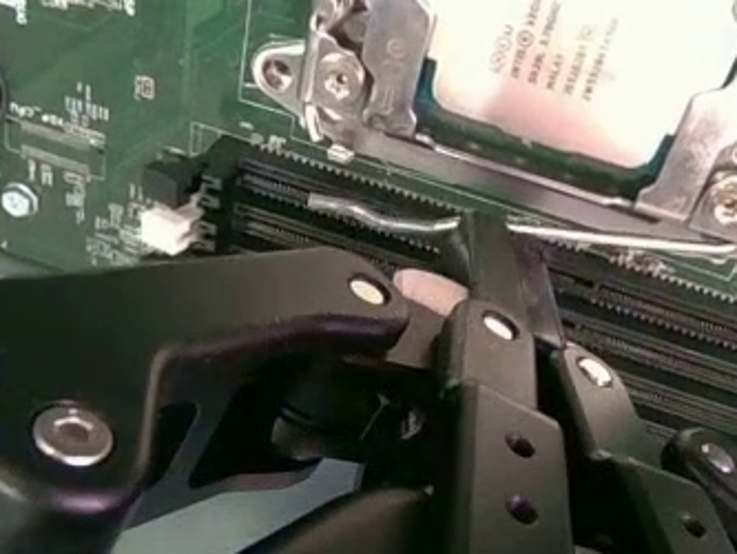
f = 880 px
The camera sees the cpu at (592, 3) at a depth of 5 inches.
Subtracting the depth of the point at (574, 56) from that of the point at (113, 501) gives -3 inches.
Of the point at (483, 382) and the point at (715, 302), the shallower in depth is the point at (483, 382).
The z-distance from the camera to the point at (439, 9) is 6 inches.
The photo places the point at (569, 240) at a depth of 6 inches.
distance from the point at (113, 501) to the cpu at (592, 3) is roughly 4 inches
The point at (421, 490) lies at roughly 3 inches from the camera.
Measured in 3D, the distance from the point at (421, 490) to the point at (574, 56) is 3 inches.
